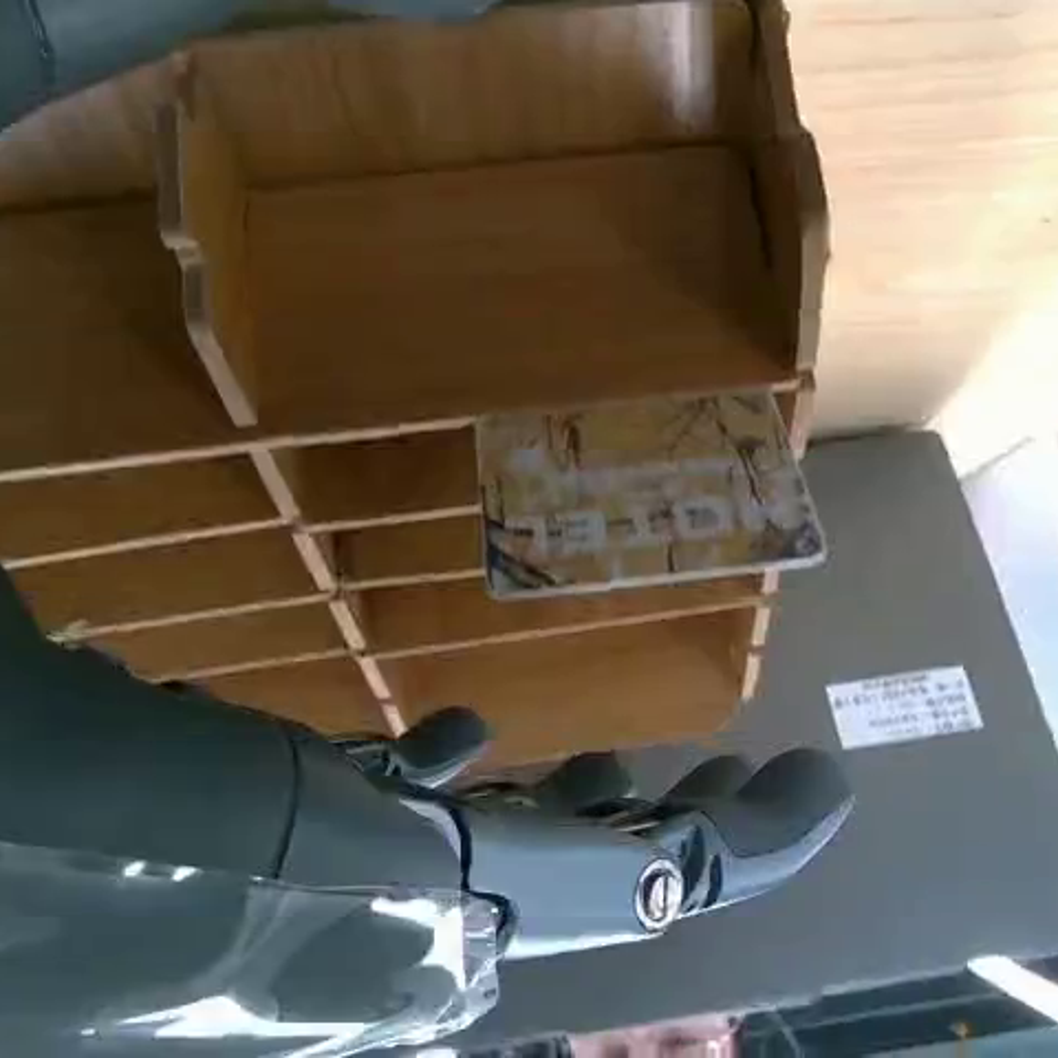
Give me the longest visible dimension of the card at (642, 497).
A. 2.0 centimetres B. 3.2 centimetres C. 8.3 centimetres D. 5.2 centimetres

D

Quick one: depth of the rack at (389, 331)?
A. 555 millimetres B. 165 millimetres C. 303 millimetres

B

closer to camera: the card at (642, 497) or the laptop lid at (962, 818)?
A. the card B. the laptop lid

A

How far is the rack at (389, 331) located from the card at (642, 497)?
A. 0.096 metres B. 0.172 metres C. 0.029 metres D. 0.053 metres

D

